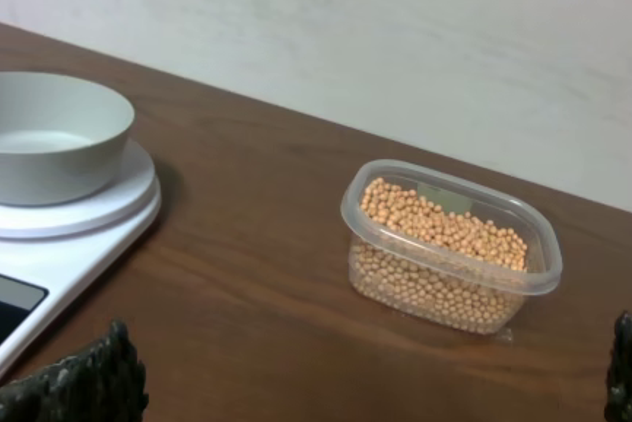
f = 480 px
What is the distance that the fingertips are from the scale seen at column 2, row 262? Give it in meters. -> 0.283
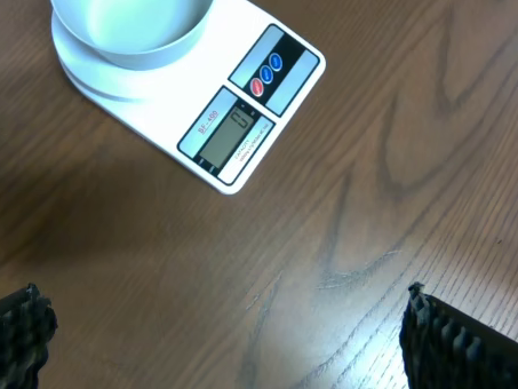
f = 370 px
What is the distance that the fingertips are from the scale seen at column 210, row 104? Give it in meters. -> 0.234
